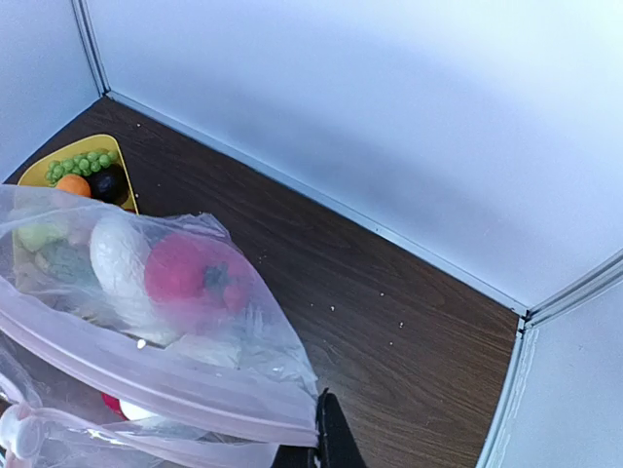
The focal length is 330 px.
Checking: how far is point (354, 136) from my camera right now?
492 mm.

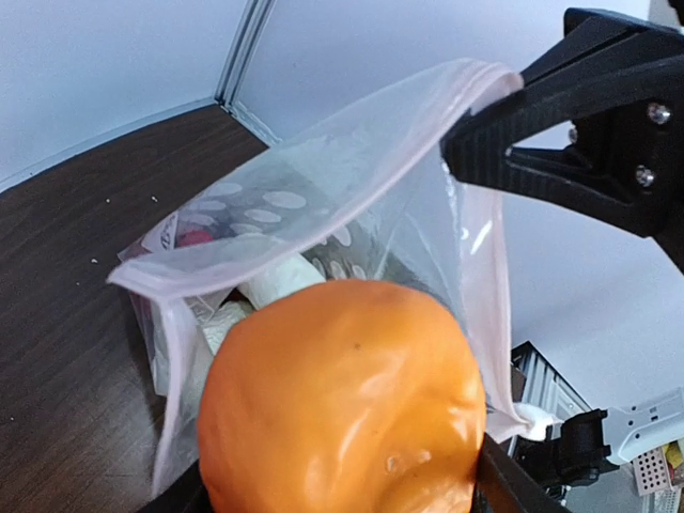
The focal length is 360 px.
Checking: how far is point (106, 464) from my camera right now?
223 mm.

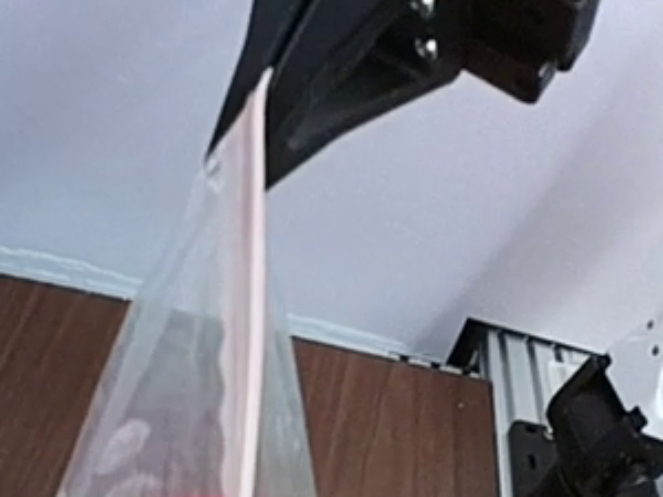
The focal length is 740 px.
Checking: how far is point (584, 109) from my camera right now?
574 mm.

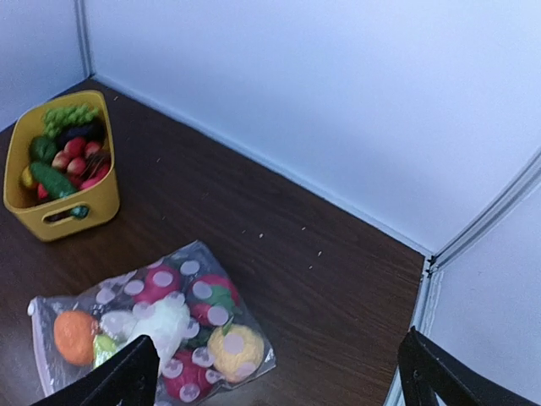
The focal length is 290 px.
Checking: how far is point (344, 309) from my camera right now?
458 mm.

